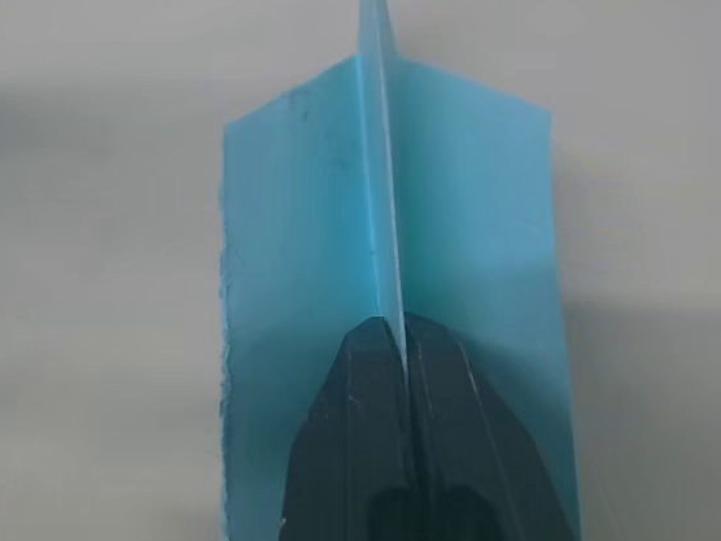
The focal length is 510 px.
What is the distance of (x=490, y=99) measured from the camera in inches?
4.26

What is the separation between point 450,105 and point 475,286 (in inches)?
1.55

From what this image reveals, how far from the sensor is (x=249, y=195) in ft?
0.352

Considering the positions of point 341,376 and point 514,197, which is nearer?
point 341,376

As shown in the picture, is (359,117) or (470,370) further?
(359,117)

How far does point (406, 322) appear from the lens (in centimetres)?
8.6

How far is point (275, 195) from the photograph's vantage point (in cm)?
10.8

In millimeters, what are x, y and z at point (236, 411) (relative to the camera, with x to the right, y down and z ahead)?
(-22, 26, 91)

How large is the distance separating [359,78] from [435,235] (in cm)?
4.0

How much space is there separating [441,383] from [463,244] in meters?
0.038

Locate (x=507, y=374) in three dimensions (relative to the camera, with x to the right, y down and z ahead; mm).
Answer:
(26, 19, 92)

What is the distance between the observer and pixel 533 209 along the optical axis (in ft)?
0.336

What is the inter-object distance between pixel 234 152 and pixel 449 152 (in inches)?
1.81

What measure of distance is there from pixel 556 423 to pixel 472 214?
0.042 meters

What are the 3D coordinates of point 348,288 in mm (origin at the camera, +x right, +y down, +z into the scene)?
(-3, 4, 103)

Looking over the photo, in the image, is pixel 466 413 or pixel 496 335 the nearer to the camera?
pixel 466 413

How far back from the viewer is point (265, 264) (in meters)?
0.103

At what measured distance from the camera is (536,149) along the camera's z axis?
10.6 cm

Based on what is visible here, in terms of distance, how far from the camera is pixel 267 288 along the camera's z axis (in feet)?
0.332

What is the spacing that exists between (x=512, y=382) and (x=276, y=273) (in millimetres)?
50

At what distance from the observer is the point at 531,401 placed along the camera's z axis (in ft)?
0.295
